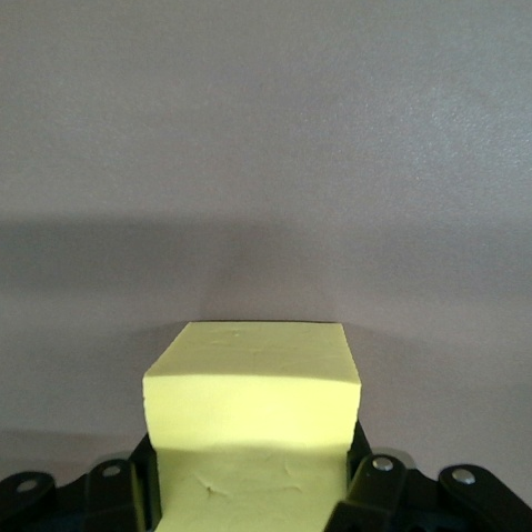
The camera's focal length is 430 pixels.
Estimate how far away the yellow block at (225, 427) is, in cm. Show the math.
Real size ≈ 5.8 cm
Endpoints: (148, 427), (353, 427)
Apparent size = 353 − 148 = 205 px
Distance from the camera = focal length × real size ÷ apparent size = 430 × 5.8 ÷ 205 = 12.2 cm
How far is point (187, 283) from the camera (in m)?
0.177
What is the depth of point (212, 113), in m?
0.166
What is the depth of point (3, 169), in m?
0.171
